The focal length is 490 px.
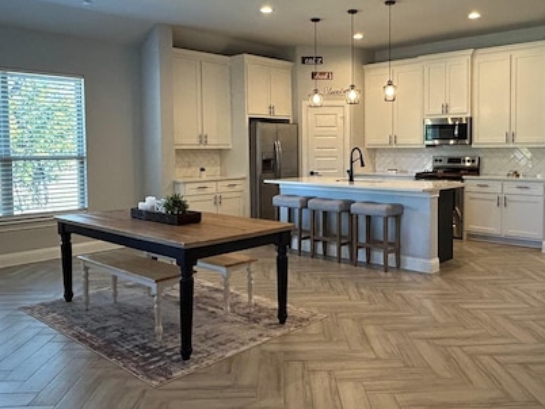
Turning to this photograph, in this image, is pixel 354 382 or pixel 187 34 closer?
pixel 354 382

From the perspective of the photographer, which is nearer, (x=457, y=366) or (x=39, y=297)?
(x=457, y=366)

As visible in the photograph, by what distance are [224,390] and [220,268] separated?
1130mm

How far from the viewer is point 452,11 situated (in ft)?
17.6

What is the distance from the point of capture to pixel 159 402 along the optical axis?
105 inches

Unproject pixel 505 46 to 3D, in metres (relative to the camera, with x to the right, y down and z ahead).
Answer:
(3.00, -2.04, 6.00)

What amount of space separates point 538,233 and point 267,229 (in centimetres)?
405

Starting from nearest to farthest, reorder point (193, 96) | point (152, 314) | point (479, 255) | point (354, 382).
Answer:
point (354, 382)
point (152, 314)
point (479, 255)
point (193, 96)

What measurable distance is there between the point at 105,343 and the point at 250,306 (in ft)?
3.64

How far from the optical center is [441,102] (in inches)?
264

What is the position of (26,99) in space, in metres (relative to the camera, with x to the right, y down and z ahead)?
(-2.79, -1.21, 5.80)

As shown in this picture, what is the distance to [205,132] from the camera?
22.4 ft

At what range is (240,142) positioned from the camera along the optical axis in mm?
7021

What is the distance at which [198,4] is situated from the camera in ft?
17.1

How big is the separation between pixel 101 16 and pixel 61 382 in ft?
13.9

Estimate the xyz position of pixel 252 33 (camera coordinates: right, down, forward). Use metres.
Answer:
(-0.26, -2.33, 6.57)

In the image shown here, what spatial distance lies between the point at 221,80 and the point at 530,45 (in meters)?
4.11

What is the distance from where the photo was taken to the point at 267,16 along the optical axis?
5.70 m

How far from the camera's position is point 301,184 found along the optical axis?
5.84m

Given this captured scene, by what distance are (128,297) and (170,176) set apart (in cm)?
213

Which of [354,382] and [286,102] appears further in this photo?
[286,102]

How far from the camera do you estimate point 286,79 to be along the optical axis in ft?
24.1

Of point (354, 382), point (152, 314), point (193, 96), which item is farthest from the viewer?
point (193, 96)
